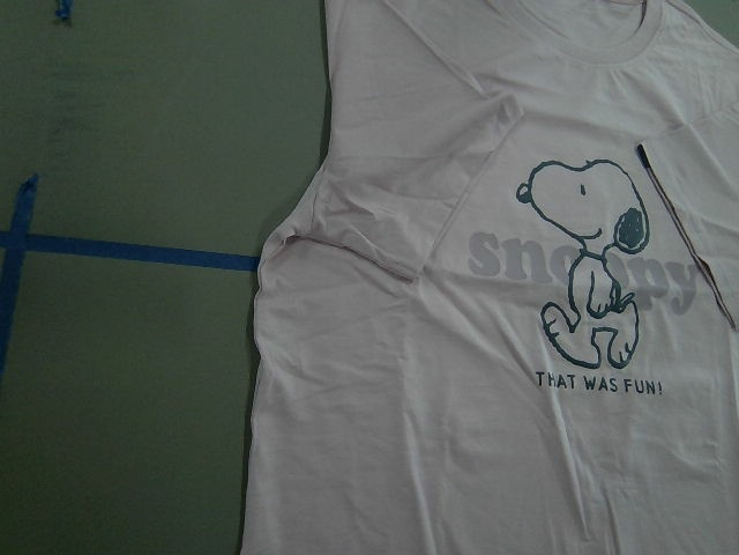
Relative to the camera, the spot at pixel column 396, row 415 sits at a depth of 14 inches.
The depth of the spot at pixel column 462, row 89 is 16 inches.
The estimated depth of the spot at pixel column 209, row 297 from the camera is 13 inches.
The segment joining the spot at pixel column 209, row 297 and the spot at pixel column 624, row 152 has a length of 14 inches.
Weighing the spot at pixel column 624, row 152 against the spot at pixel column 318, row 273 for camera distance, the nearer is the spot at pixel column 318, row 273.
Relative to the camera, the spot at pixel column 233, row 330 sits at a depth of 13 inches.
A straight line from the spot at pixel column 396, row 415 to the spot at pixel column 462, row 89 would be 10 inches long.
A straight line from the spot at pixel column 318, row 273 to the spot at pixel column 188, row 294 would be 3 inches long.
